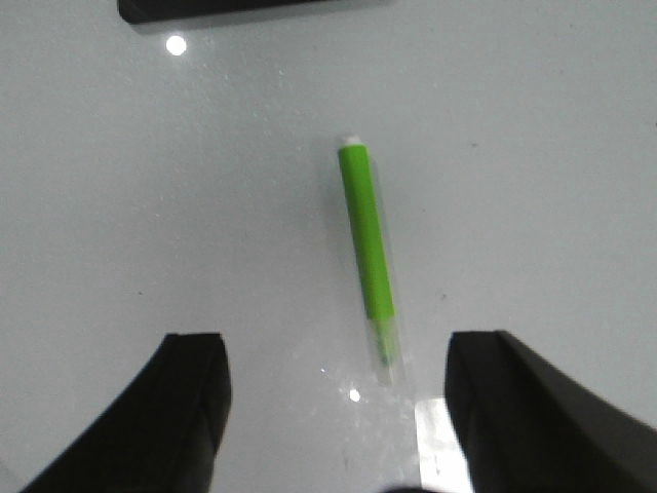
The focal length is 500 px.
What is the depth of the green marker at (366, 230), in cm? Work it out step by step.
True size ≈ 13.1 cm
Opposite edges: (350, 136), (391, 369)
Size in the image = √((391 - 350)² + (369 - 136)²) = 237 px
Distance from the camera = focal length × true size / size in the image = 500 × 13.1 / 237 = 27.6 cm
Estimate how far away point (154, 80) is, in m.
0.298
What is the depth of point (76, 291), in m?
0.294
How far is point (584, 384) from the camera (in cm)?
27.0
